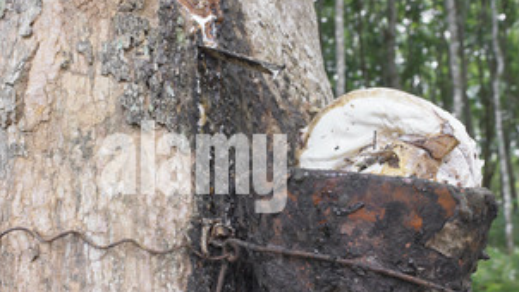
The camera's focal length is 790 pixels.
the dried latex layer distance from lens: 0.530 metres.
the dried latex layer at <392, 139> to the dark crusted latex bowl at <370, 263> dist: 0.096 metres.
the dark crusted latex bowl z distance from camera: 0.481 metres.
